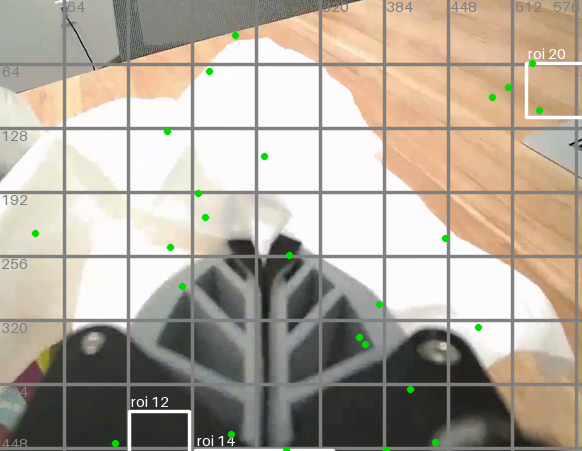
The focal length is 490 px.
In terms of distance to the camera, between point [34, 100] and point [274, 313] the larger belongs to point [34, 100].
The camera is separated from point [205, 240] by 11.1cm.
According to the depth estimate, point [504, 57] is 56.9cm from the camera.
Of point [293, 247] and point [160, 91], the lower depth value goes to point [293, 247].
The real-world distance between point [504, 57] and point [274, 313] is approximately 59.1cm.
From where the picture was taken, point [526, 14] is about 69.0cm away.
